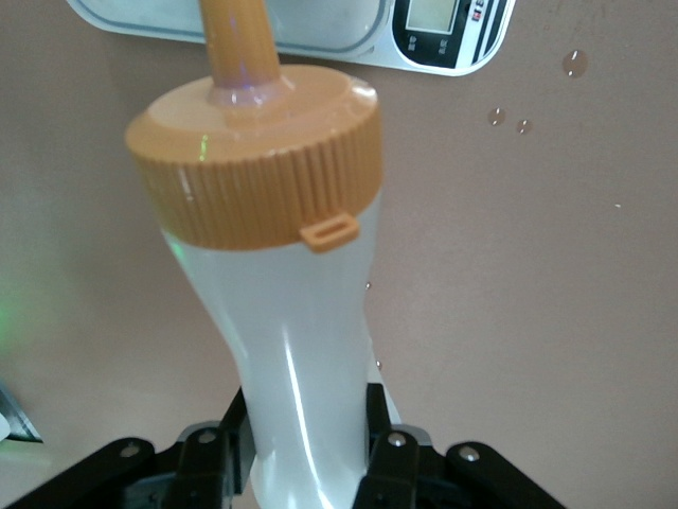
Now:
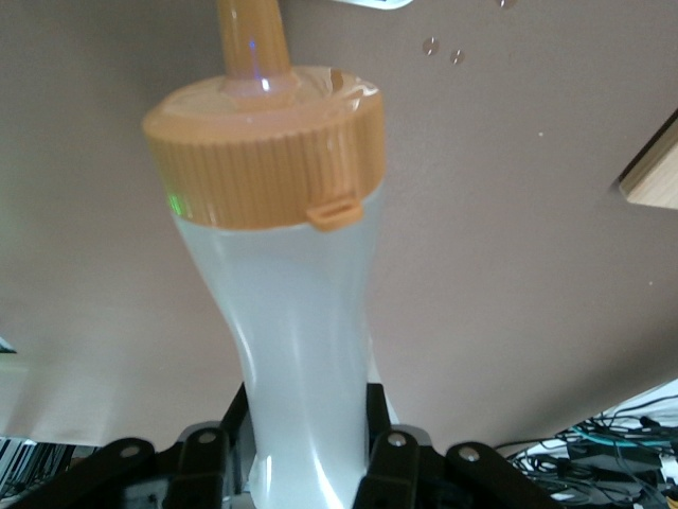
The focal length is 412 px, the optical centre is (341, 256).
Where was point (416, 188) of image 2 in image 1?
[480, 265]
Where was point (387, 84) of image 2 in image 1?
[450, 155]
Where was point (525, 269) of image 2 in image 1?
[606, 363]
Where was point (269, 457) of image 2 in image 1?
moved
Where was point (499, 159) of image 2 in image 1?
[571, 233]
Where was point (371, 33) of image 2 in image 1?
[436, 105]
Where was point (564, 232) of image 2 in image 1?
[650, 318]
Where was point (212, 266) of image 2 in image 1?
moved
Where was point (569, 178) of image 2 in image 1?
[653, 255]
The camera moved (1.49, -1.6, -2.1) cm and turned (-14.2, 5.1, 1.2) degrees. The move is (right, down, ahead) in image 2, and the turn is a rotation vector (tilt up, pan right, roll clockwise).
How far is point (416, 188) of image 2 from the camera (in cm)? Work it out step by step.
In image 1: (480, 265)
Lens distortion: small
With the camera's turn undone = (480, 265) rotated by (14.2, -5.1, -1.2) degrees = (442, 160)
Disparity in y = 160 - 188 = -28 px
Pixels from centre = 160 - 256 = -96 px
Depth = (focal length × move down - pixels from centre × move ahead) / disparity = (412 × (-1.6) - (-96) × (-2.1)) / (-28) = (-659.2 - 201.6) / (-28) = -860.8 / (-28) = 30.7 cm
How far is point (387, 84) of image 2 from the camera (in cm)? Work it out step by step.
In image 1: (450, 155)
Lens distortion: small
With the camera's turn undone = (450, 155) rotated by (14.2, -5.1, -1.2) degrees = (417, 38)
Disparity in y = 38 - 84 = -46 px
Pixels from centre = 38 - 256 = -218 px
Depth = (focal length × move down - pixels from centre × move ahead) / disparity = (412 × (-1.6) - (-218) × (-2.1)) / (-46) = (-659.2 - 457.8) / (-46) = -1117 / (-46) = 24.3 cm
